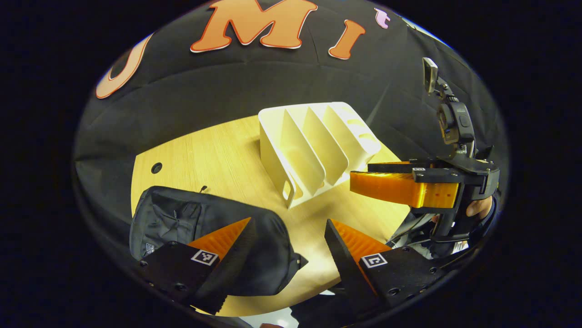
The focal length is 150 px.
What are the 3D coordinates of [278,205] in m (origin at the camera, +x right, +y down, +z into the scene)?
(-0.030, 0.118, 0.394)

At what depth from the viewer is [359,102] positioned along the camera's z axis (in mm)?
657

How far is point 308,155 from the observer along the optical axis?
0.36m

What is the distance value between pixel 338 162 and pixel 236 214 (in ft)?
1.05

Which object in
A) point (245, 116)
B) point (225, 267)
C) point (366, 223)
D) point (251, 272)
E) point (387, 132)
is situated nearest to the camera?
point (225, 267)

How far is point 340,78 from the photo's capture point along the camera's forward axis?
0.52 meters

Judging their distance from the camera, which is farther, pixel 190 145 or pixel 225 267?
pixel 190 145

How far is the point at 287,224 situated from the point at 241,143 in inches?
14.19

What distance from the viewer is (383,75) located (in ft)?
1.51

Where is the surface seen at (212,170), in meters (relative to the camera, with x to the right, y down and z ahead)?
(-0.253, 0.008, 0.426)

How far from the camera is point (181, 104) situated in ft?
1.16

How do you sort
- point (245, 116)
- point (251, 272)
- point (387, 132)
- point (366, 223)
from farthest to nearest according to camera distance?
point (387, 132), point (245, 116), point (366, 223), point (251, 272)

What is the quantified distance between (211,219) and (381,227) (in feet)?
1.68

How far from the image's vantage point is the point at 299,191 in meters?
0.43

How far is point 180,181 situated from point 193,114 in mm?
290

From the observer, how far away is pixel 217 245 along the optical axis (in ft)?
0.27

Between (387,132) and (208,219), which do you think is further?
(387,132)

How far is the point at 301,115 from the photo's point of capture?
434 mm

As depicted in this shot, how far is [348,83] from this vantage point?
0.54 metres

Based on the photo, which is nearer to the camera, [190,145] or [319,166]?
[319,166]

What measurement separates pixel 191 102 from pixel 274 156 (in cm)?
39.0

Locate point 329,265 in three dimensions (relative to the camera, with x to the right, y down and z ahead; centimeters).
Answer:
(10.6, 29.5, 29.6)

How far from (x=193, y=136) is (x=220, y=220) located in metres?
0.42
